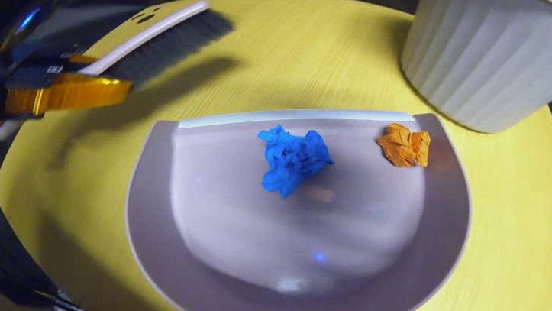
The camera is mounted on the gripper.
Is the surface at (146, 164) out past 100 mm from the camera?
yes

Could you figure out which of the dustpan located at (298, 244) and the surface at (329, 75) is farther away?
the surface at (329, 75)

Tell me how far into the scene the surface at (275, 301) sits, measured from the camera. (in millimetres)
120 mm

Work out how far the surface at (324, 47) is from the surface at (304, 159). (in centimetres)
24.0 cm

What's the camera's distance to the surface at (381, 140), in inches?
6.5 in

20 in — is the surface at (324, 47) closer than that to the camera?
yes

